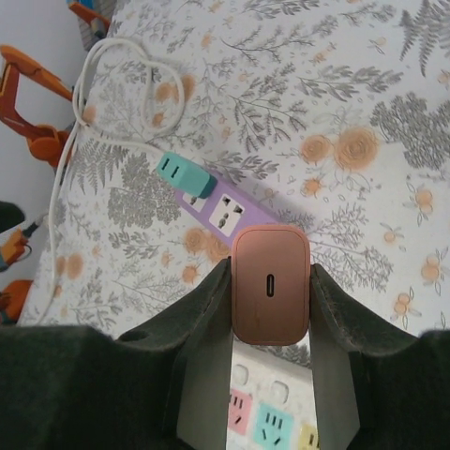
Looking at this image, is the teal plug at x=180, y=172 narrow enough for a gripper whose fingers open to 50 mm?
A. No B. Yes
B
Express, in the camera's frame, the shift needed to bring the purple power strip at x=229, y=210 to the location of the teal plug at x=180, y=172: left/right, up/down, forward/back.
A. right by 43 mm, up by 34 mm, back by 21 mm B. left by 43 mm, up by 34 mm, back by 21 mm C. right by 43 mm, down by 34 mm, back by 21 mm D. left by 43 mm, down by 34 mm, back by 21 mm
B
